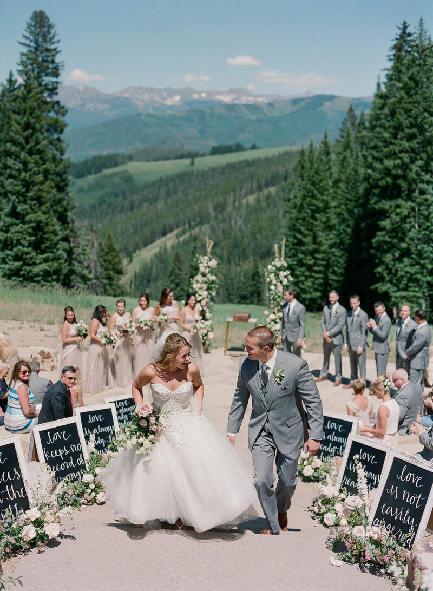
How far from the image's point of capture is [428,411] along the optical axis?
6.59 m

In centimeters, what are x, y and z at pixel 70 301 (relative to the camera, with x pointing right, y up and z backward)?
(-572, -24, -2150)

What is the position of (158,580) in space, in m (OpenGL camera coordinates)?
(-0.45, -2.20, -4.25)

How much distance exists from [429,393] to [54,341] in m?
10.9

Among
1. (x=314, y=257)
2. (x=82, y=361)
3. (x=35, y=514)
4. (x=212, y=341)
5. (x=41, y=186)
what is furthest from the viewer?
(x=314, y=257)

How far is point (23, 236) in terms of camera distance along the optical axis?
32.8 meters

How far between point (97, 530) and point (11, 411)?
3.73 m

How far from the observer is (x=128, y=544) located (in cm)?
489

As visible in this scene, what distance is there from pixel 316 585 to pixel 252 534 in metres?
1.10

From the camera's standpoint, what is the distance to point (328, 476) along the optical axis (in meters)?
6.29

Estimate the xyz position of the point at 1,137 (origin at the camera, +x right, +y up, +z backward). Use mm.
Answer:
(-13984, 10281, -35844)

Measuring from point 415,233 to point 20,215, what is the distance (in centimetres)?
2435

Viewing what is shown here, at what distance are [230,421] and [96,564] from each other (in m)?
1.87

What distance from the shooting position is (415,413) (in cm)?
909

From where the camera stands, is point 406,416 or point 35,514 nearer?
point 35,514

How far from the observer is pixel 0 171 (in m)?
34.9

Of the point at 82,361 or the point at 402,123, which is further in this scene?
the point at 402,123

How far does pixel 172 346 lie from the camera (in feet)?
17.6

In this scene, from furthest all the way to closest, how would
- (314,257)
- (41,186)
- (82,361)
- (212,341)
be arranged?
(314,257) → (41,186) → (212,341) → (82,361)

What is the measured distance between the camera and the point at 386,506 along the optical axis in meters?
5.19

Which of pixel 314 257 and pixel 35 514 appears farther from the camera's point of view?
pixel 314 257

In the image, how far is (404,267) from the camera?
34.3 meters

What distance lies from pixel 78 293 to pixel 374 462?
2239cm
